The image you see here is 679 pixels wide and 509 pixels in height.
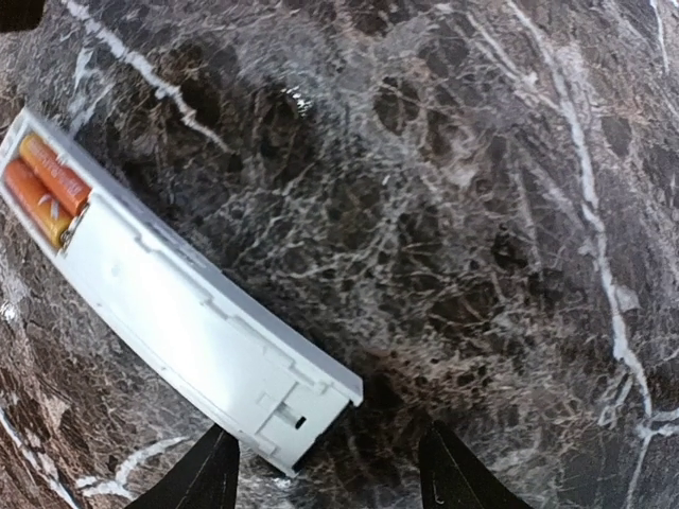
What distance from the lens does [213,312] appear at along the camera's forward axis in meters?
0.083

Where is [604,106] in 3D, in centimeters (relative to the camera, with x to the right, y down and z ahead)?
(10.1, -5.5, 10.0)

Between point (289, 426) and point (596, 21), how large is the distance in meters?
0.184

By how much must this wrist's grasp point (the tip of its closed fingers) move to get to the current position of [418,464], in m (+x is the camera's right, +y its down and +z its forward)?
(0.027, 0.013, 0.005)

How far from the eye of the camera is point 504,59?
0.103m

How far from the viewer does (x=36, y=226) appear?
0.290ft

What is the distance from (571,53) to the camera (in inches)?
3.98

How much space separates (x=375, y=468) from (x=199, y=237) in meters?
0.092

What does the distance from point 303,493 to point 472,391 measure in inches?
2.53

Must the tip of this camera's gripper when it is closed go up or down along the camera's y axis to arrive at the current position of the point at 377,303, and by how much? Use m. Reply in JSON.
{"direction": "up", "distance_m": 0.038}

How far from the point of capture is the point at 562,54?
0.101 m

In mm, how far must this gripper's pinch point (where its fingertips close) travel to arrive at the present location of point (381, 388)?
21

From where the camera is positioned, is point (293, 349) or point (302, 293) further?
point (302, 293)

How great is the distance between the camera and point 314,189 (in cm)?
10.6

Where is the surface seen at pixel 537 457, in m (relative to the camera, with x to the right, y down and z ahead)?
(0.071, 0.069, 0.098)

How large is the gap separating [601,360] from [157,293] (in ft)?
0.458

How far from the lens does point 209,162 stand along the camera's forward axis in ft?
0.356

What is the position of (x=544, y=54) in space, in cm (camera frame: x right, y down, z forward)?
(7.8, -7.3, 10.2)

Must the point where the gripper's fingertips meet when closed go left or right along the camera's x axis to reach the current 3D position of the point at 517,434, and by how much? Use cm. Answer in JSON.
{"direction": "right", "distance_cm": 6.1}

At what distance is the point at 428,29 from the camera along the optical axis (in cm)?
10.5

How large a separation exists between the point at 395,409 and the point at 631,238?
0.102 meters

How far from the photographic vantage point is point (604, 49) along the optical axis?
100 millimetres

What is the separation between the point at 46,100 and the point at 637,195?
24.1 centimetres

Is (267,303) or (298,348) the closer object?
(298,348)
